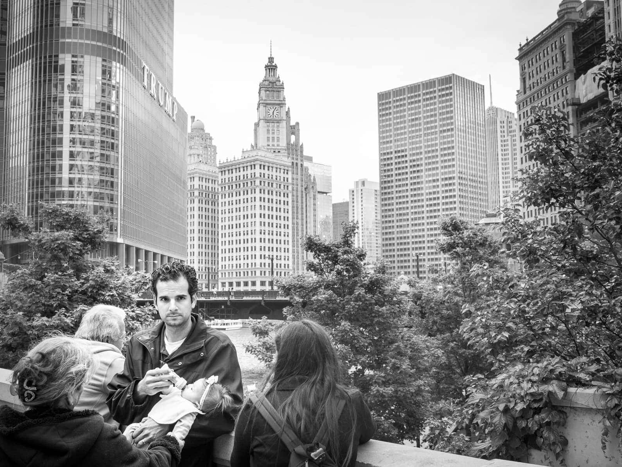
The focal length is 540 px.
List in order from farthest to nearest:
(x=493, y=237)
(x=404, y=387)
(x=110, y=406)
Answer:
(x=493, y=237), (x=404, y=387), (x=110, y=406)

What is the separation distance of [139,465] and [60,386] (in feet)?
1.88

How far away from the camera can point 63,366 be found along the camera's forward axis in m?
2.63

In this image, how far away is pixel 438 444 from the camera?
1396cm

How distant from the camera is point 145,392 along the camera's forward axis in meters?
3.34

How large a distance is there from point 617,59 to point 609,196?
1.67 meters

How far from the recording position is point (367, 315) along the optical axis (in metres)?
22.9

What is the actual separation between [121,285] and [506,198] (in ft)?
42.5

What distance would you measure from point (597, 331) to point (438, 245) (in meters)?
18.4

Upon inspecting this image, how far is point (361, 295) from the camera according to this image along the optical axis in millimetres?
22380

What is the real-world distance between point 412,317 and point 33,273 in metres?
18.0

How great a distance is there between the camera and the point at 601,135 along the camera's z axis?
633 centimetres

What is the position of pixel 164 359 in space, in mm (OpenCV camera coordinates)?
(-1063, 912, 3903)

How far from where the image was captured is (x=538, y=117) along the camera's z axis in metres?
6.52

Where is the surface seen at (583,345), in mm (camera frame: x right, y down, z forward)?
(3174, 1302, 6433)

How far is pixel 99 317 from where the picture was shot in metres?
4.64

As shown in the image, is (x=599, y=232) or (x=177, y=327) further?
(x=599, y=232)

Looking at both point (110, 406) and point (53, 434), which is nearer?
point (53, 434)

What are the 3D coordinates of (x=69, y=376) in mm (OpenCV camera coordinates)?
(-1188, 703, 2635)

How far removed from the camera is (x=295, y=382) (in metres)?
3.11

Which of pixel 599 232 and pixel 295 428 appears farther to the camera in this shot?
pixel 599 232

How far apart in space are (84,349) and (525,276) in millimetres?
7047

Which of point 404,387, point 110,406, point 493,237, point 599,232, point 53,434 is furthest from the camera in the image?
point 493,237
